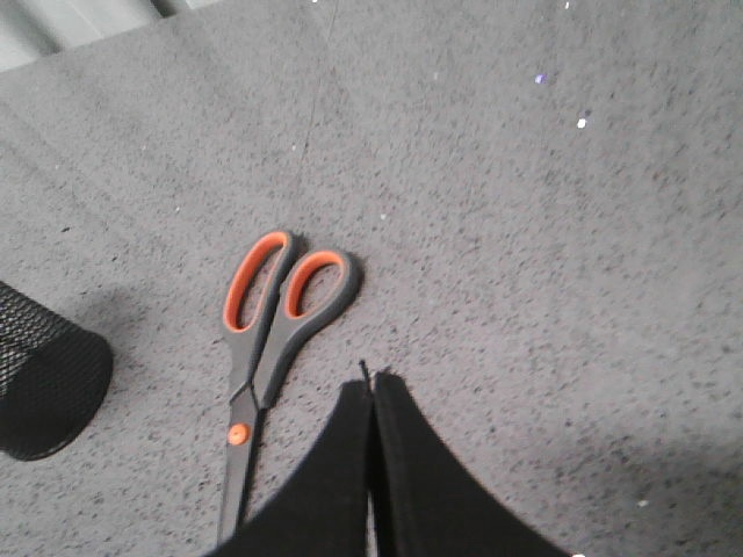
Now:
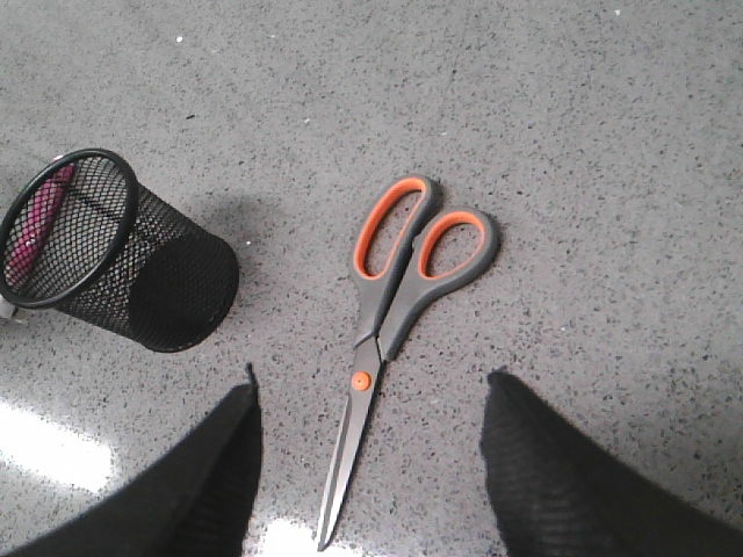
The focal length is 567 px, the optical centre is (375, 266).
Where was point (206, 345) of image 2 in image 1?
[79, 441]
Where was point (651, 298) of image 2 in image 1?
[501, 291]
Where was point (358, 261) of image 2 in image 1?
[228, 319]
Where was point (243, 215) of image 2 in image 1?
[117, 305]
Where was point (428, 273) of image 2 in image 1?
[298, 314]
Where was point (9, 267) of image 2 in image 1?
out of view
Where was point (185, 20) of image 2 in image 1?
[62, 150]
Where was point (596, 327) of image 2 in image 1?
[456, 328]
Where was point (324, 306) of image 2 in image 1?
[200, 372]
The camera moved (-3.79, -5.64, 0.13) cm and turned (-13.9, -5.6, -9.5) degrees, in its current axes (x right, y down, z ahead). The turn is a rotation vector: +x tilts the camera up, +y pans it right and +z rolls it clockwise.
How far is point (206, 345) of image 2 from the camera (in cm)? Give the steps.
Match in image 1: (79, 441)
Lens distortion: small
Without the rotation = (79, 441) rotated by (13.9, 5.6, 9.5) degrees = (143, 252)
Disparity in y = 252 - 345 = -93 px
Pixels from centre = 252 - 266 = -14 px
Depth = (focal length * move down - pixels from centre * move ahead) / disparity = (567 * (-5.64) - (-14) * 0.13) / (-93) = (-3197.88 - (-1.82)) / (-93) = -3196.06 / (-93) = 34.4 cm
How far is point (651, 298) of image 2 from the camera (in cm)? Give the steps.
Match in image 1: (501, 291)
Lens distortion: small
Without the rotation = (501, 291) rotated by (13.9, 5.6, 9.5) degrees = (568, 178)
Disparity in y = 178 - 298 = -120 px
Pixels from centre = 178 - 266 = -88 px
Depth = (focal length * move down - pixels from centre * move ahead) / disparity = (567 * (-5.64) - (-88) * 0.13) / (-120) = (-3197.88 - (-11.44)) / (-120) = -3186.44 / (-120) = 26.6 cm
